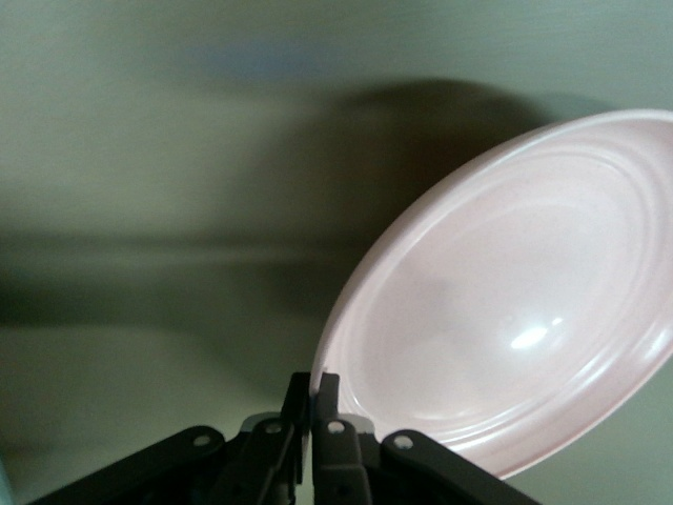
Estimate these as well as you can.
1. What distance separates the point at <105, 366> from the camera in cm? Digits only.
20.0
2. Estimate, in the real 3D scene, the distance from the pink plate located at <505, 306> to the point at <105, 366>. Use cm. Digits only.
19.3
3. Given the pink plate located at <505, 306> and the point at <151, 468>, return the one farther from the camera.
pink plate located at <505, 306>
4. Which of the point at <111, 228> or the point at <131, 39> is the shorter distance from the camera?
point at <131, 39>
